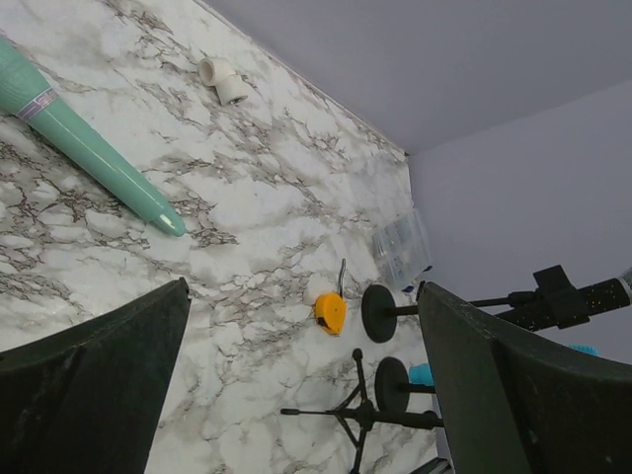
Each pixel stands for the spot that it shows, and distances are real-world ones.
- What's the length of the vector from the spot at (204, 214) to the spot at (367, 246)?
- About 37.6 cm
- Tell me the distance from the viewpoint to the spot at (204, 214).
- About 47.3 cm
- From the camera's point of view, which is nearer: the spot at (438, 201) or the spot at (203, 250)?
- The spot at (203, 250)
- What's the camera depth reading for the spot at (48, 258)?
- About 33.3 cm
